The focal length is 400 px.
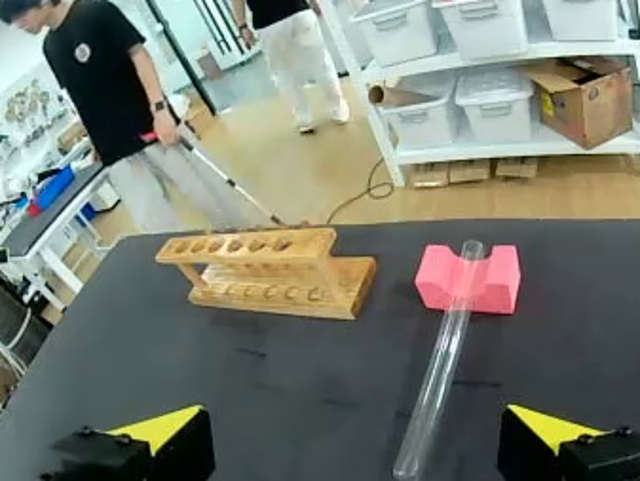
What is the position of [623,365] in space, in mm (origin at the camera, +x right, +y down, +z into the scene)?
(217, 88, 217)

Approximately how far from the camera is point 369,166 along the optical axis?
2.106 m

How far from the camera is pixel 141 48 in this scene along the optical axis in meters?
1.197

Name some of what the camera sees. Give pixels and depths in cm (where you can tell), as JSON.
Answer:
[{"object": "rack", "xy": [272, 272]}, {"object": "test tube", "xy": [439, 371], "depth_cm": 27.1}, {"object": "pink block", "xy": [468, 280], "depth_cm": 31.2}]

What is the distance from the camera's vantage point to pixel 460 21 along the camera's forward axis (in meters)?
1.100

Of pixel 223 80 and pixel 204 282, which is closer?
pixel 204 282

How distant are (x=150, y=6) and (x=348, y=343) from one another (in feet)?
15.898

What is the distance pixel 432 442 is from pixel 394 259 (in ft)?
0.659

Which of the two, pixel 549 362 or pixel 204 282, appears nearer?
pixel 549 362

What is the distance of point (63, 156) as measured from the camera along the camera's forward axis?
397.0 centimetres

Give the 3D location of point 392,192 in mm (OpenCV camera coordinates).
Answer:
(334, -224, 1849)

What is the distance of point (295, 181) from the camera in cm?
238.0

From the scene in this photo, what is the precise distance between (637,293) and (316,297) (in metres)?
0.298

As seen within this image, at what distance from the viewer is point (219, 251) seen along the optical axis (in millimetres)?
395

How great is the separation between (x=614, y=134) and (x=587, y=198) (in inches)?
11.56

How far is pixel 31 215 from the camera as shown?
1.953m

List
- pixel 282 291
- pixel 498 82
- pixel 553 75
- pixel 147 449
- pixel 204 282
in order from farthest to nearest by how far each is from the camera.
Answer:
pixel 498 82, pixel 553 75, pixel 204 282, pixel 282 291, pixel 147 449

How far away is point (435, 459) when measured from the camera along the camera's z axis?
239mm
